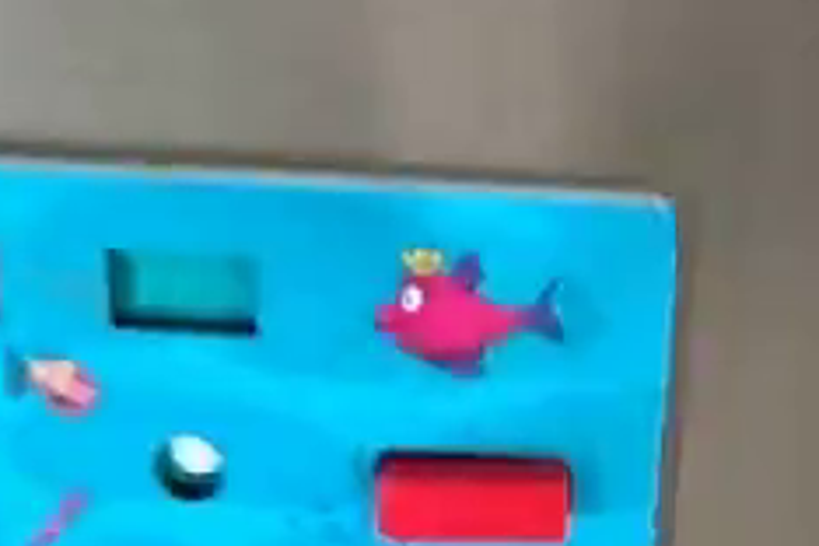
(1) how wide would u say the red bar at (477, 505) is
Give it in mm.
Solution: 15 mm
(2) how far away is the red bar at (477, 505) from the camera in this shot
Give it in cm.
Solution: 23 cm
